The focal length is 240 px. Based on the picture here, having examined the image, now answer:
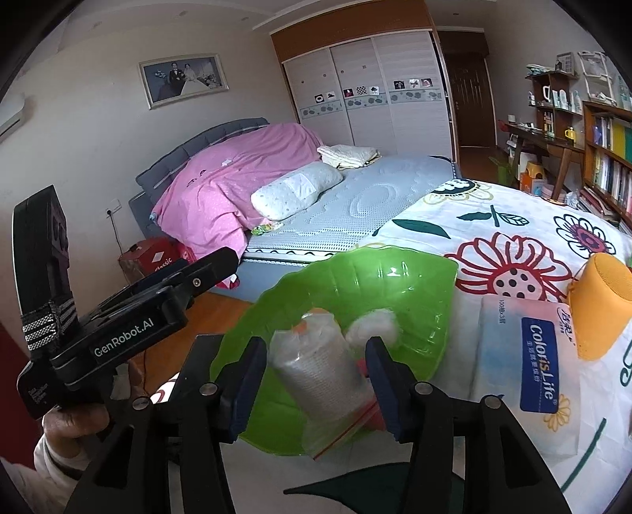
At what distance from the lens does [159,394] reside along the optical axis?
223 mm

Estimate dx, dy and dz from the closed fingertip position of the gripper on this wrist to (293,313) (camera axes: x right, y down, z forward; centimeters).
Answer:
(-2.6, -0.1, 11.7)

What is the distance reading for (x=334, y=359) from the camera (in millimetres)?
101

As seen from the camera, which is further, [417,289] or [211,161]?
[211,161]

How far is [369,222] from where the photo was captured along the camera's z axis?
1.080 metres

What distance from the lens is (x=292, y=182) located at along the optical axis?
1.381 m

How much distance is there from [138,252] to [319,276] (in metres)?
1.694

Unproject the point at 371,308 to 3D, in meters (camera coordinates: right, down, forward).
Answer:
(0.056, 0.031, 0.248)

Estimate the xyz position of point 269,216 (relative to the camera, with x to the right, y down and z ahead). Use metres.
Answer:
(-0.268, -0.345, 1.303)

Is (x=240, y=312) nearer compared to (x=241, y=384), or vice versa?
(x=241, y=384)

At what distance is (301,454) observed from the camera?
117 mm

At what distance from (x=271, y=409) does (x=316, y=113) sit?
392.2 cm

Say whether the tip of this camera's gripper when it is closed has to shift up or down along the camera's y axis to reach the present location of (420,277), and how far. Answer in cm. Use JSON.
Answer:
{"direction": "up", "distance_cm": 3.7}

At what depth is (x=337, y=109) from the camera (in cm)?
294.3

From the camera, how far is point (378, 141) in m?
3.009

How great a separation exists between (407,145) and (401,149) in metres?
0.118

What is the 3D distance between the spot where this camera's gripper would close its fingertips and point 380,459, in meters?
0.100

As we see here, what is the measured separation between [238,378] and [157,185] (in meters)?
2.062

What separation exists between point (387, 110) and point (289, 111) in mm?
1470

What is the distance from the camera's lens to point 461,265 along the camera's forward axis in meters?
0.257

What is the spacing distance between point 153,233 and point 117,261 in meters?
0.401

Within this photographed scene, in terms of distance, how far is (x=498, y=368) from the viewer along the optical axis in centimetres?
11.3

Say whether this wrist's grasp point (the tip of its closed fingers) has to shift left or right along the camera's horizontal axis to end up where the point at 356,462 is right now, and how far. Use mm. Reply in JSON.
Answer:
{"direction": "right", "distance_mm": 26}

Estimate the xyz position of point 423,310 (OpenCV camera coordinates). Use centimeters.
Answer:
(9.7, 2.9, 20.9)

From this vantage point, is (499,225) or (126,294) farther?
(499,225)

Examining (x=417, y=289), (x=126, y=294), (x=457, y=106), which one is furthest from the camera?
(x=457, y=106)

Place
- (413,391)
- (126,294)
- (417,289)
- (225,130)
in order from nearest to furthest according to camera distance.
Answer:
1. (413,391)
2. (126,294)
3. (417,289)
4. (225,130)
